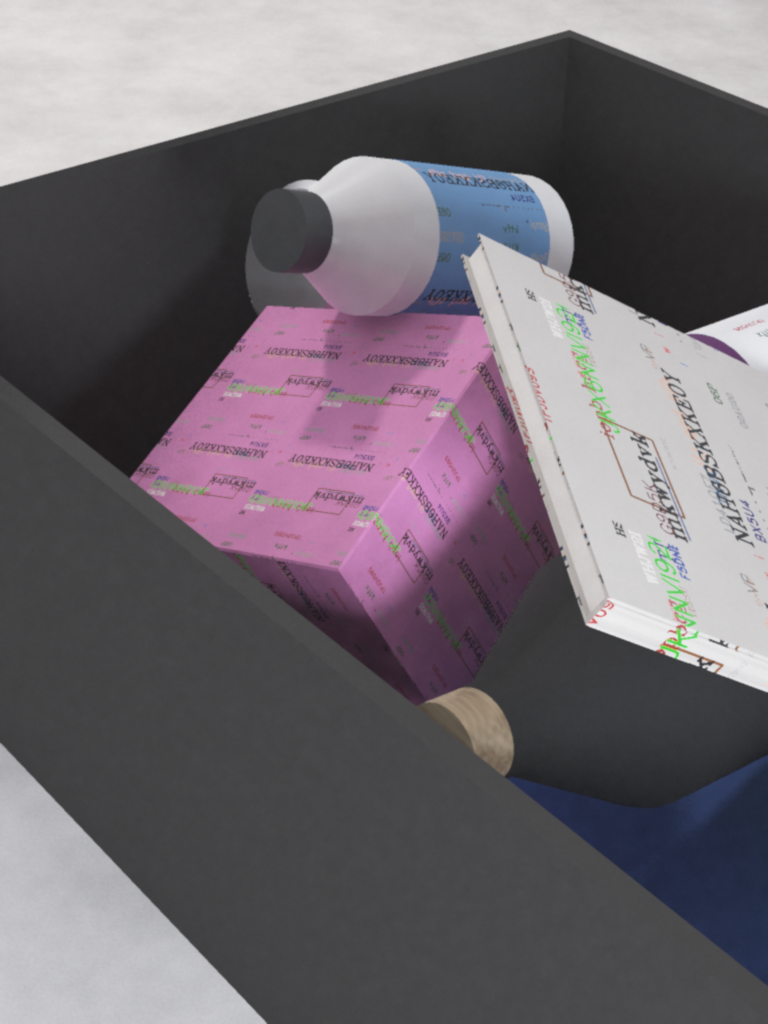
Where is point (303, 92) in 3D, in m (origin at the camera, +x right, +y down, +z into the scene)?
(-0.057, -0.296, 1.268)

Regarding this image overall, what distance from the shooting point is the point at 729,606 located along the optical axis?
46.6cm

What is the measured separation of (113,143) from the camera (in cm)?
118.4

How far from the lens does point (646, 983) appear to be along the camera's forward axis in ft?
1.338

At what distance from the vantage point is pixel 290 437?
0.658 m

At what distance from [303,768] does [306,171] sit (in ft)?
1.241

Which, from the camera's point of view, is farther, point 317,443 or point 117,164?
point 117,164

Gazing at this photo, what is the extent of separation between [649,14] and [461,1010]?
3.608 ft

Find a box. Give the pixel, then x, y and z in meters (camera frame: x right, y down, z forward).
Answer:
(366, 485), at (-0.006, -0.009, 0.618)

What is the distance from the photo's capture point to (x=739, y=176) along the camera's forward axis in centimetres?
82.4

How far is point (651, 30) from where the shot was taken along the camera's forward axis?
1394 mm

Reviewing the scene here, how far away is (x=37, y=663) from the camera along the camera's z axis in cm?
63.5

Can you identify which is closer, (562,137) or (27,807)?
(27,807)

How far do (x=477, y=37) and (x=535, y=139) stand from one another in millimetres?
507

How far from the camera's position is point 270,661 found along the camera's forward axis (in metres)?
0.497

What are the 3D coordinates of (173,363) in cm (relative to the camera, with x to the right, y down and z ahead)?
(-9.5, -6.7, 80.8)

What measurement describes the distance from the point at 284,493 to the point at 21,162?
59.7 centimetres

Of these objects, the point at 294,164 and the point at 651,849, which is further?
the point at 294,164
